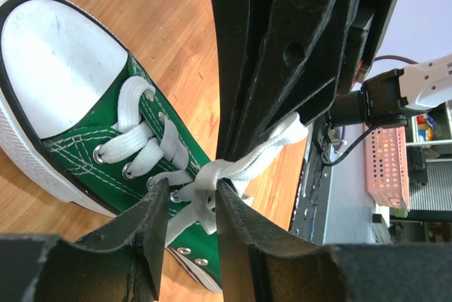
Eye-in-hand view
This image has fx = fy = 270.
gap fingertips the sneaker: 6.8 cm
